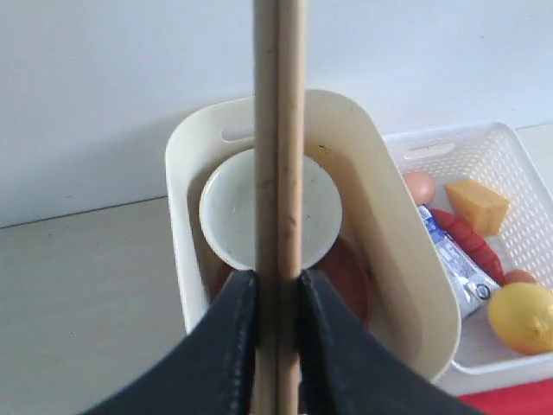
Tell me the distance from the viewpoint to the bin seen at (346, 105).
About 37.1 cm from the camera.

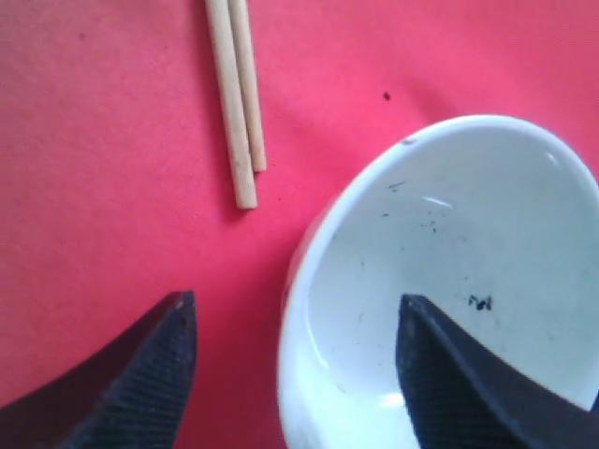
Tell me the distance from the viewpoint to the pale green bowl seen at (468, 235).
About 18.5 cm from the camera.

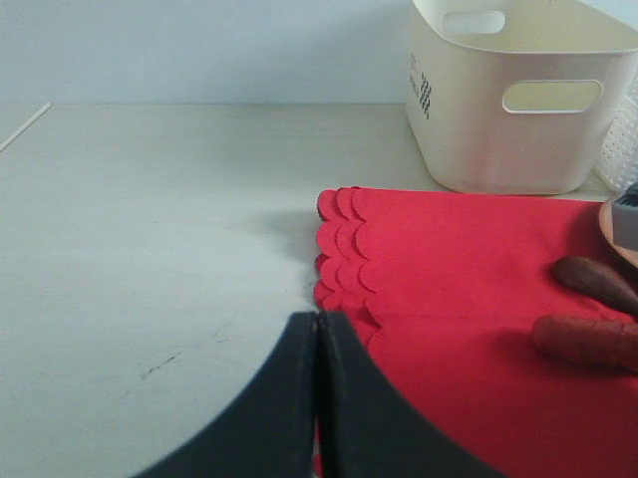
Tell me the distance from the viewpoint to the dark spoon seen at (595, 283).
About 35.7 cm from the camera.

